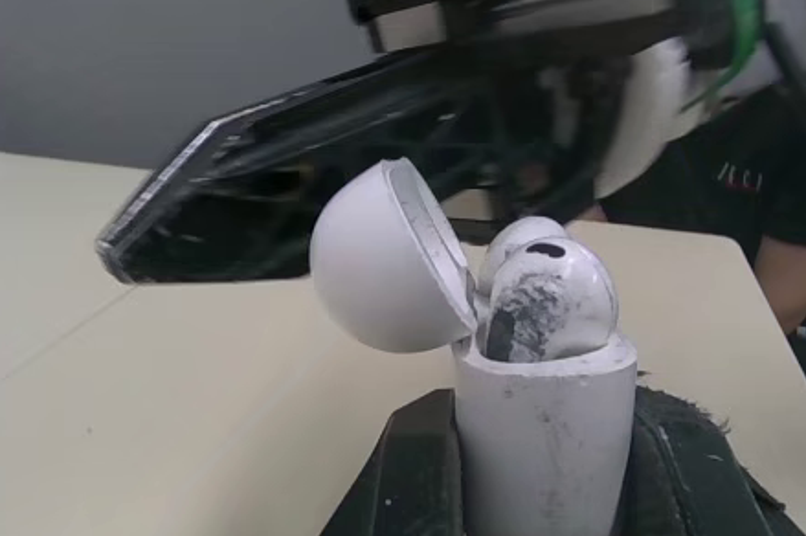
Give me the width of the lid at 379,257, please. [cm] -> 1.7cm.
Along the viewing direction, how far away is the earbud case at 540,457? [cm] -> 7.5cm.
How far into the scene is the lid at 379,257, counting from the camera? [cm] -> 7.7cm.
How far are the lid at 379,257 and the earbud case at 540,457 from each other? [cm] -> 2.7cm.
